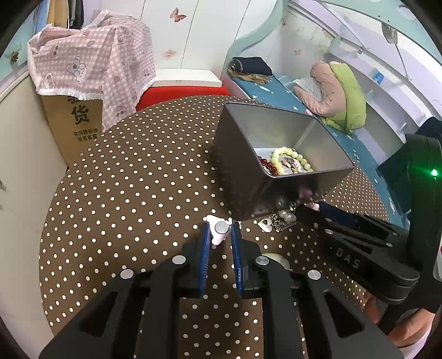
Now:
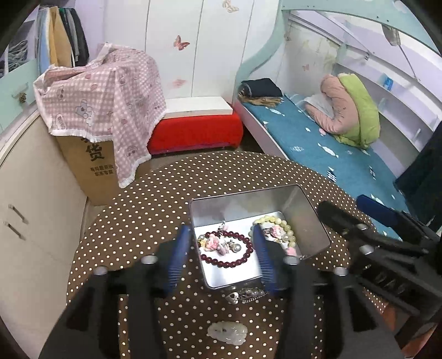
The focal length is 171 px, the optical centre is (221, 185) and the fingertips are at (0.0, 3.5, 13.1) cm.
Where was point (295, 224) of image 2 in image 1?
[311, 157]
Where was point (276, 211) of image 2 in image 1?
[289, 147]
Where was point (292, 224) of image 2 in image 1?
[308, 158]
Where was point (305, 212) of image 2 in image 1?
[321, 143]
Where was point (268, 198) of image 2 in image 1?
[283, 132]
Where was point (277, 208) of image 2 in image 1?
[290, 144]
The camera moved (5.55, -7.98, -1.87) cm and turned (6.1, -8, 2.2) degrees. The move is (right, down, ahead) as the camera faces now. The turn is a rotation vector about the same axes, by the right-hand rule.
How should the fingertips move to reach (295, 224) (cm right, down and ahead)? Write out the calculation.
In image 1: (311, 157)
Lens distortion: too large to triangulate
Depth ~ 22.6 cm
Right of the camera ~ 10.6 cm
Down from the camera ~ 5.7 cm
From the fingertips = (right, down, depth) - fingertips = (10.6, 5.7, 22.6) - (0.0, 3.5, 13.1) = (10.6, 2.2, 9.5) cm
Is that point where the fingertips would close? no
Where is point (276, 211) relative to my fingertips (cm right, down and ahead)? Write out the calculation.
In image 1: (289, 147)
Lens distortion: too large to triangulate
Depth ~ 25.1 cm
Right of the camera ~ 8.3 cm
Down from the camera ~ 4.0 cm
From the fingertips = (right, down, depth) - fingertips = (8.3, 4.0, 25.1) - (0.0, 3.5, 13.1) = (8.3, 0.5, 12.0) cm
Is that point where the fingertips would close? no
